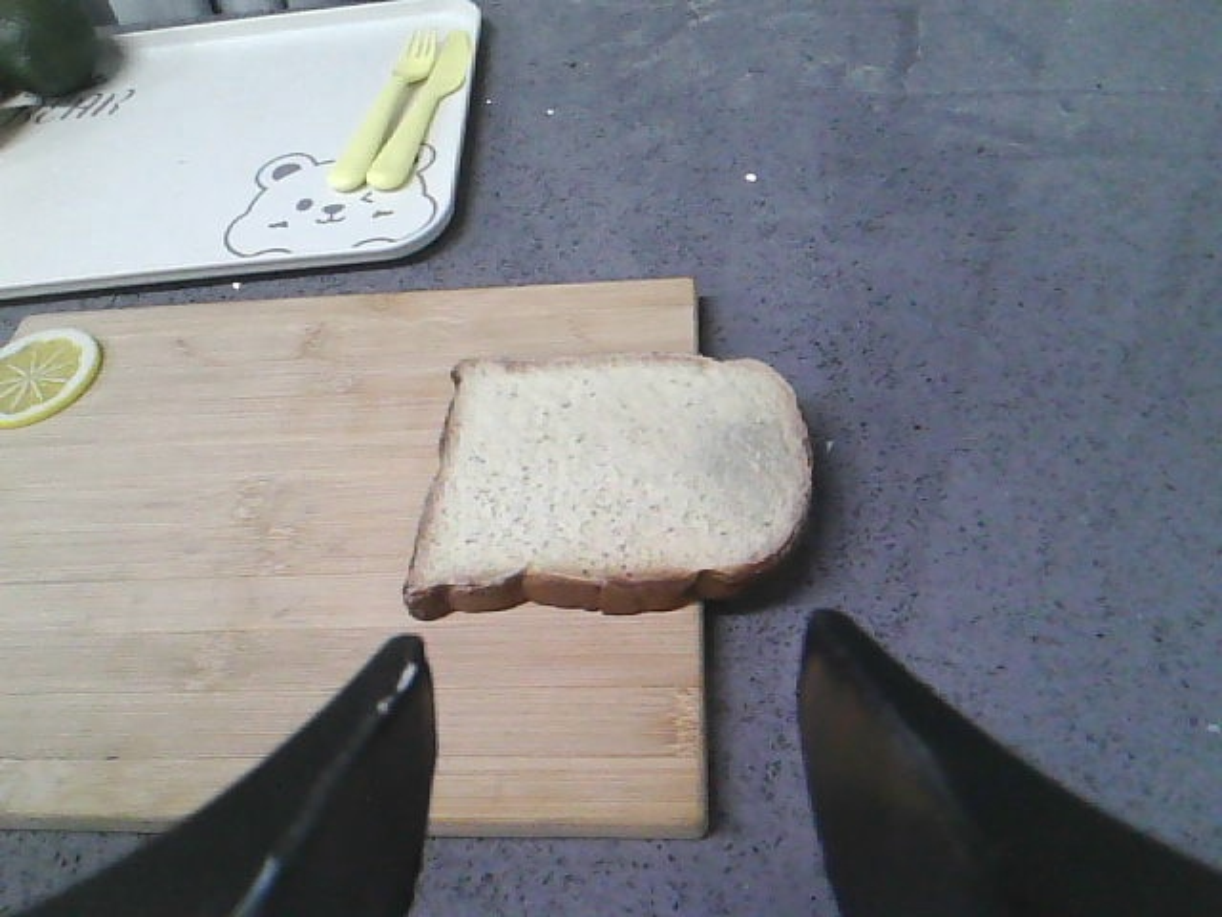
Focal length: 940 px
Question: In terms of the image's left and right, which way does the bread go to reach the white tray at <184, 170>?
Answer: left

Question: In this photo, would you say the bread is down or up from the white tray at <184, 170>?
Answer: down

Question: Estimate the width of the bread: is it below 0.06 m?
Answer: no

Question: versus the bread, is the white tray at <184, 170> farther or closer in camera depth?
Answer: farther

